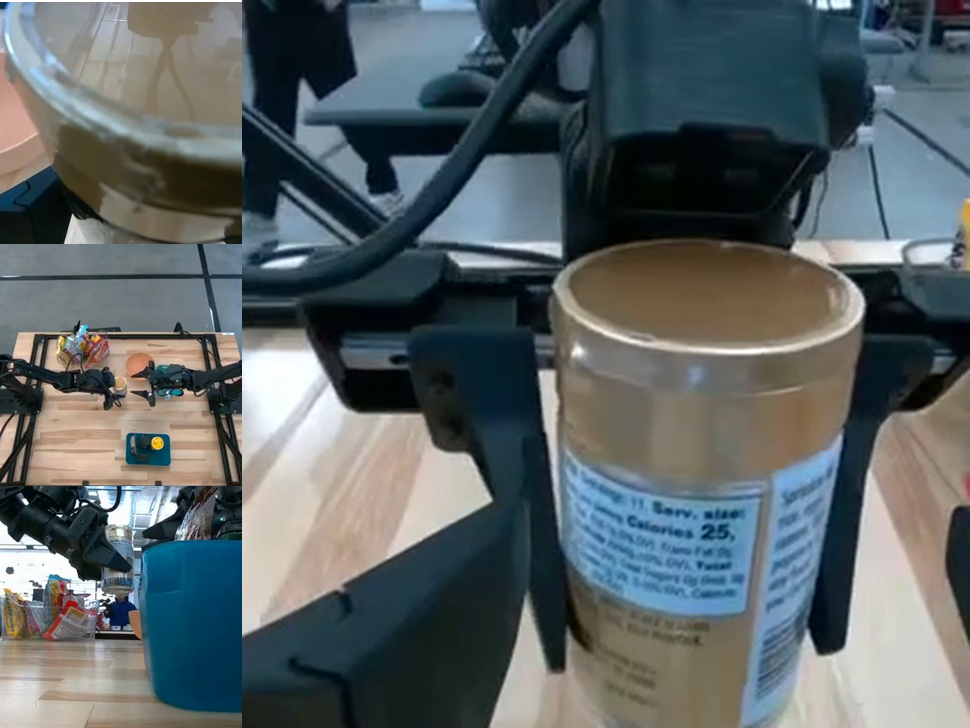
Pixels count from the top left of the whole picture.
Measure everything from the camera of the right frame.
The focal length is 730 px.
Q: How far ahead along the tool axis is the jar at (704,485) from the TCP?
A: around 2.1 cm
